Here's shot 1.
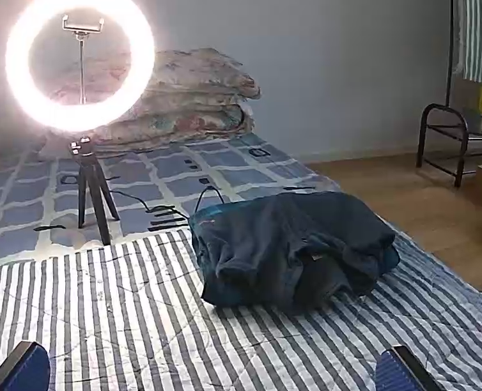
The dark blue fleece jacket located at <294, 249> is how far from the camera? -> 49.8 cm
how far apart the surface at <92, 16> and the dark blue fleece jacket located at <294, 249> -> 50.6 cm
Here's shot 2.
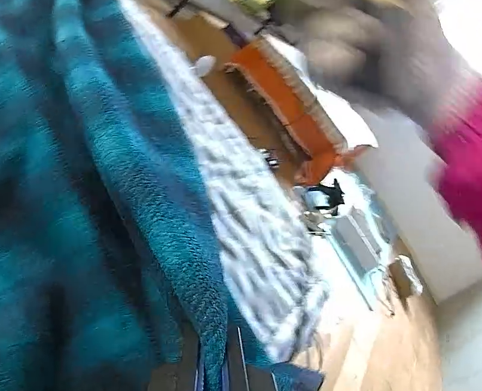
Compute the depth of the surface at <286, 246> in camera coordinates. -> 39.6 cm
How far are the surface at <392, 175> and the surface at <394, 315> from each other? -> 162.8 cm
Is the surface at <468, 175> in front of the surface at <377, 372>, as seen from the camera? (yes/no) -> Yes
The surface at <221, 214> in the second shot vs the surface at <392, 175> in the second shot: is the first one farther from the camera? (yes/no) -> No
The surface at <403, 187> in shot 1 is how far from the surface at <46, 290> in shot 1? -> 167.4 cm
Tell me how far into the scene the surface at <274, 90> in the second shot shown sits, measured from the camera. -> 175.4 cm
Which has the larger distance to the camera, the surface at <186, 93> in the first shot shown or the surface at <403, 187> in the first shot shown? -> The surface at <403, 187> in the first shot shown
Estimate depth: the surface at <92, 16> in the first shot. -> 59.9 cm
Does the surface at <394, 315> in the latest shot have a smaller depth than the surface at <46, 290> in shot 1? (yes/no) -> No
